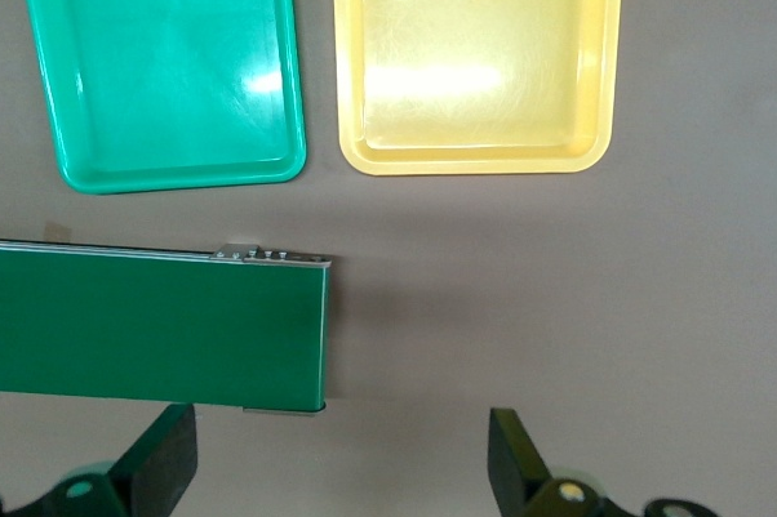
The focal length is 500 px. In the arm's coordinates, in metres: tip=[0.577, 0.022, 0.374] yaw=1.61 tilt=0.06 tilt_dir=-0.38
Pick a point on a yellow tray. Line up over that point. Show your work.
Yellow tray: at (478, 30)
Where the gripper would land: (374, 235)
Offset right in the picture ~ 0.105 m
Offset up in the picture ~ 0.205 m
Picture right, in the arm's axes = (cos(yaw), sin(yaw)) = (cos(1.61), sin(1.61)) = (-0.039, 0.999)
Picture up, in the arm's axes = (-sin(yaw), cos(yaw)) = (-0.999, -0.039)
Move = offset right * picture right + offset up * picture up = 0.105 * (-0.039, 0.999) + 0.205 * (-0.999, -0.039) = (-0.209, 0.097) m
New position = tip + move = (0.577, 0.022) + (-0.209, 0.097) = (0.368, 0.119) m
Length of the move = sqrt((-0.209)**2 + 0.097**2) = 0.230 m
Lined up to begin with (within 0.02 m)? 0.230 >= 0.02, so no
